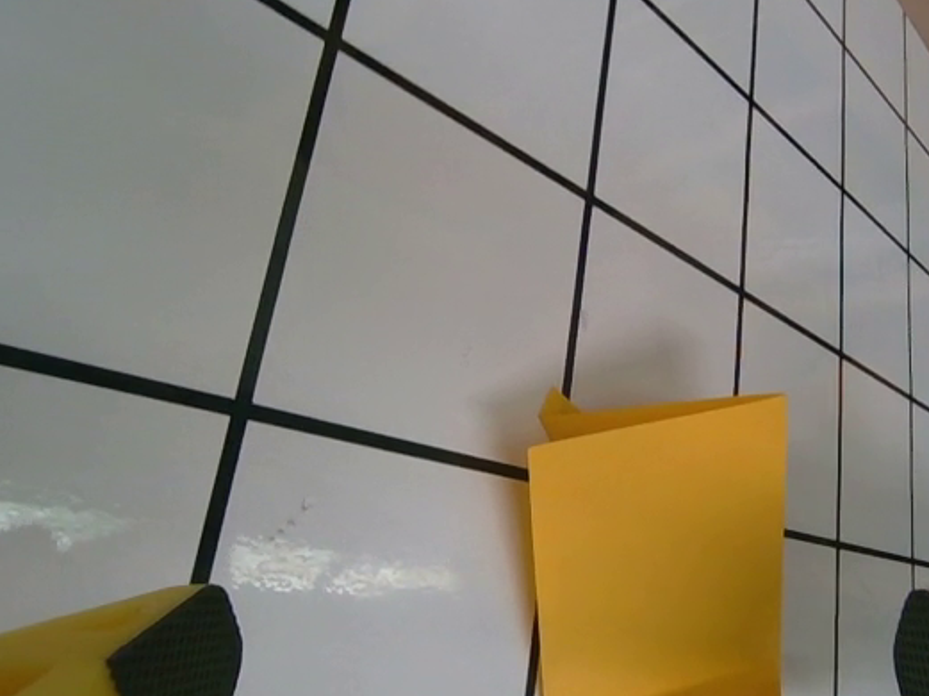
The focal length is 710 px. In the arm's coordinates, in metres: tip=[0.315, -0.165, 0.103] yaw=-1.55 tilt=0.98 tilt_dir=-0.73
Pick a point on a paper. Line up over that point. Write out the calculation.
Paper: pixel (657, 500)
Spot straight below the gripper: (268, 570)
Offset right in the image ≈ 0.107 m
Offset up in the image ≈ 0.016 m
Image right, in the arm's axes = (cos(yaw), sin(yaw)) = (cos(-1.55), sin(-1.55)) = (0.021, -1.000)
Image up, in the arm's axes = (-sin(yaw), cos(yaw)) = (1.000, 0.021)
Move = offset right × image right + offset up × image up = 0.107 × (0.021, -1.000) + 0.016 × (1.000, 0.021) = (0.018, -0.107) m
Goal = tip + move = (0.315, -0.165) + (0.018, -0.107) = (0.333, -0.272) m
Length of the move = √(0.018² + (-0.107)²) = 0.109 m
Lined up already (within 0.02 m)? 0.109 ≥ 0.02, so no
